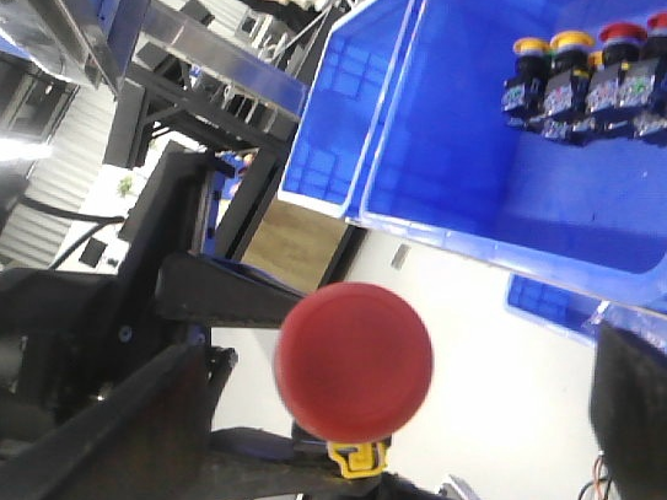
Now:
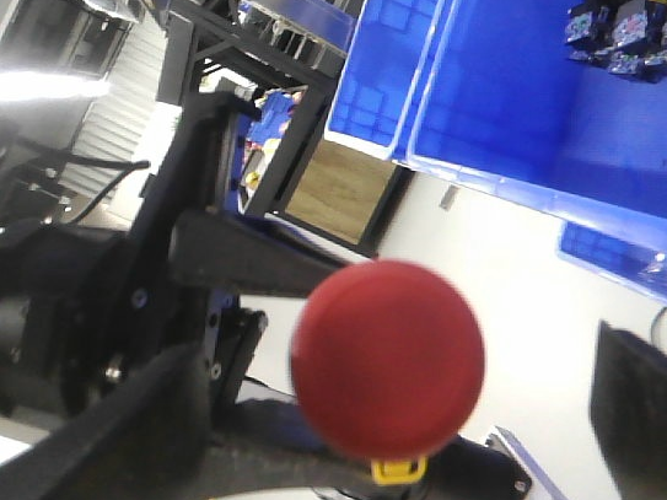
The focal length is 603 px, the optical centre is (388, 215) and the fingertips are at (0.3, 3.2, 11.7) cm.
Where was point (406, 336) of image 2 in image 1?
[366, 342]
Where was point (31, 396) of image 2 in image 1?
[23, 425]
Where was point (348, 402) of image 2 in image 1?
[320, 396]
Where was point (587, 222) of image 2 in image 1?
[524, 269]
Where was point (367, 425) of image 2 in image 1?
[339, 412]
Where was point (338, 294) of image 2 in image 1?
[314, 309]
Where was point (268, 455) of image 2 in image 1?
[245, 466]
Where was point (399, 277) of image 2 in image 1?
[364, 295]
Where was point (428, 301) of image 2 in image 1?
[386, 312]
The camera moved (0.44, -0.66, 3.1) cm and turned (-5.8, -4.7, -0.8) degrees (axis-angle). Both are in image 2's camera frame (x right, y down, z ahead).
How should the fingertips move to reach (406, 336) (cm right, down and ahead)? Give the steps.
Match in image 1: (366, 342)
Lens distortion: small
Corrected for the turn = (366, 342) rotated by (5.8, 4.7, 0.8) degrees = (414, 279)
Shift in y = 279 - 336 = -57 px
Pixels from centre = 279 - 215 = 64 px
Depth = (focal length * move down - pixels from centre * move ahead) / shift = (603 * (-0.66) - 64 * 3.1) / (-57) = (-397.98 - 198.4) / (-57) = -596.38 / (-57) = 10.5 cm
Right of the camera = (x - centre x) * depth / focal length = (406 - 388) * 10.5 / 603 = 0.3 cm
Down from the camera = (y - centre y) * depth / focal length = (336 - 215) * 10.5 / 603 = 2.1 cm
From the fingertips = (right, down, depth) - fingertips = (0.3, 2.1, 10.5) - (0.3, 3.2, 11.7) = (0.0, -1.1, -1.2) cm
If I closed now, would that point be between the fingertips? maybe
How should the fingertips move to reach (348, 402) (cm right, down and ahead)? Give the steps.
Match in image 1: (320, 396)
Lens distortion: small
Corrected for the turn = (320, 396) rotated by (5.8, 4.7, 0.8) degrees = (369, 330)
Shift in y = 330 - 402 = -72 px
Pixels from centre = 330 - 215 = 115 px
Depth = (focal length * move down - pixels from centre * move ahead) / shift = (603 * (-0.66) - 115 * 3.1) / (-72) = (-397.98 - 356.5) / (-72) = -754.48 / (-72) = 10.5 cm
Right of the camera = (x - centre x) * depth / focal length = (348 - 388) * 10.5 / 603 = -0.7 cm
Down from the camera = (y - centre y) * depth / focal length = (402 - 215) * 10.5 / 603 = 3.3 cm
From the fingertips = (right, down, depth) - fingertips = (-0.7, 3.3, 10.5) - (0.3, 3.2, 11.7) = (-1.0, 0.1, -1.2) cm
If I closed now, would that point be between the fingertips? yes
